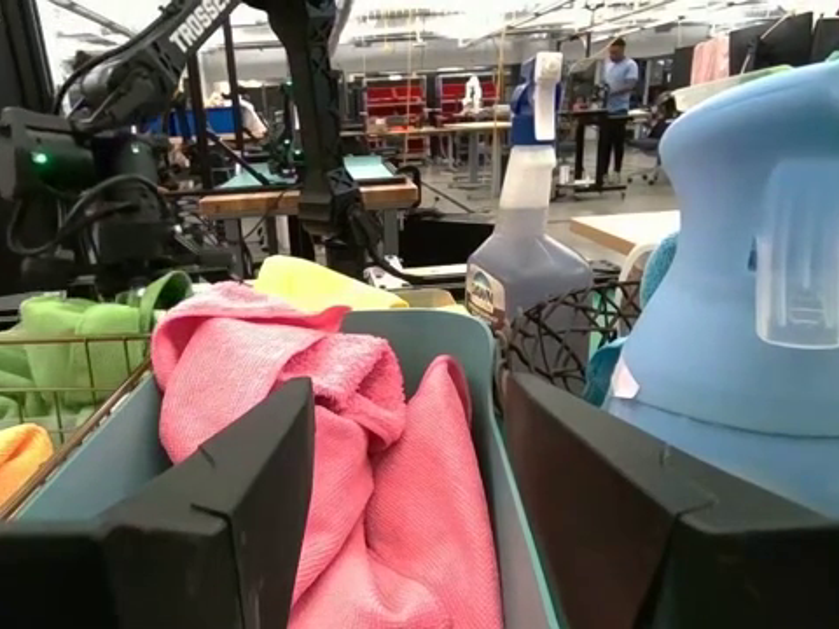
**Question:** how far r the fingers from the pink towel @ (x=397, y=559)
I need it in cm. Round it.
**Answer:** 20 centimeters.

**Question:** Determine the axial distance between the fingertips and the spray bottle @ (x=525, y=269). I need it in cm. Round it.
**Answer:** 33 centimeters.

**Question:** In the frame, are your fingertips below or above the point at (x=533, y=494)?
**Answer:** The fingertips appear above the point at (x=533, y=494) in the frame.

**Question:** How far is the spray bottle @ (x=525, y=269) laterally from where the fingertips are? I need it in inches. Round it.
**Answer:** Right 5 inches.

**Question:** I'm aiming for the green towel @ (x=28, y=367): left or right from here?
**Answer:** Left.

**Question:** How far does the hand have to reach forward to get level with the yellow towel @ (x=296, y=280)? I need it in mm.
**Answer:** 406 millimeters.

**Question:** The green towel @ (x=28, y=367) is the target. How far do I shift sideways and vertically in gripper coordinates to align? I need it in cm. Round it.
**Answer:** Left 22 centimeters / down 11 centimeters.

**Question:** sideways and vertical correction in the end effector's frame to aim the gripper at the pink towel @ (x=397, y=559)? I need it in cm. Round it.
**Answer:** Right 1 centimeter / down 16 centimeters.

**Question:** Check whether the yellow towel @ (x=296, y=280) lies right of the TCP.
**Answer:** No.

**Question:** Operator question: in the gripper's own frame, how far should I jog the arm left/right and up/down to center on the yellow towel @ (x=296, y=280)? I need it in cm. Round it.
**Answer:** Left 6 centimeters / down 10 centimeters.

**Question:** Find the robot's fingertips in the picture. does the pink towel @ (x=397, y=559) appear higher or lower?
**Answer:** In the picture, the pink towel @ (x=397, y=559) appears lower than the robot's fingertips.

